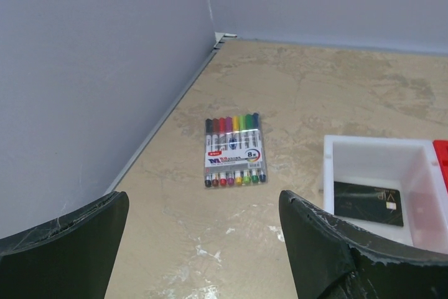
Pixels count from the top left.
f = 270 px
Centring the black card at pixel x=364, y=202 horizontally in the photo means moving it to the left.
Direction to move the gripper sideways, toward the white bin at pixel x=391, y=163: right.
